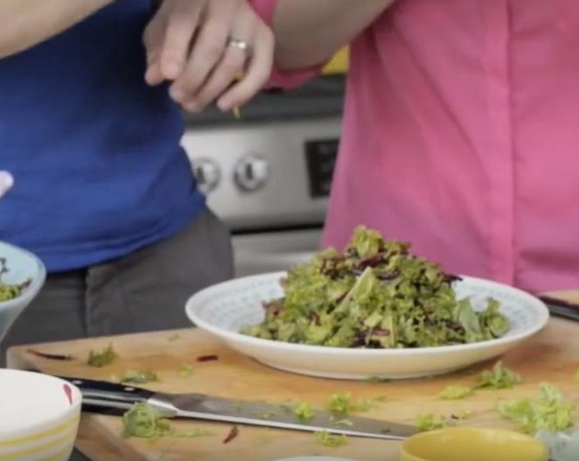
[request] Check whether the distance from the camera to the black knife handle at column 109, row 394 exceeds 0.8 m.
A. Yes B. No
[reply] A.
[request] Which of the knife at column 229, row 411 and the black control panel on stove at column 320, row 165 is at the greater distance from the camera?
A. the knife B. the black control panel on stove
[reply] B.
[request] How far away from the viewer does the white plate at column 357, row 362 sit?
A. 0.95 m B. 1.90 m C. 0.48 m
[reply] B.
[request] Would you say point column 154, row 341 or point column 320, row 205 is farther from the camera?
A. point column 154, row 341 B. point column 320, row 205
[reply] B.
